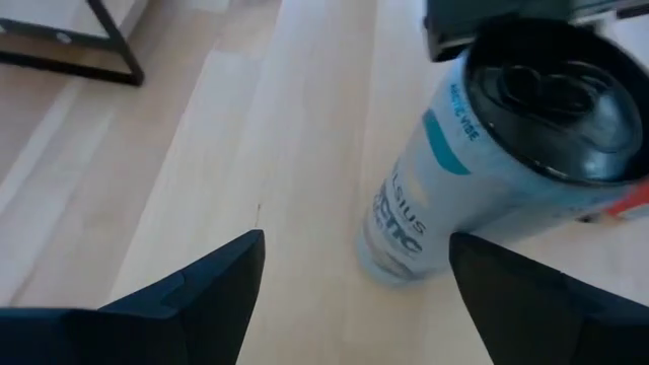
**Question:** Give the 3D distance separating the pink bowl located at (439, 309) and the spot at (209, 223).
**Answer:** The camera can't see the pink bowl from here.

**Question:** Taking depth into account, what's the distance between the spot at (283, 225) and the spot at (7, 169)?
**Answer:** Best guess: 18.8 cm.

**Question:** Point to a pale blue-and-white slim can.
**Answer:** (446, 172)

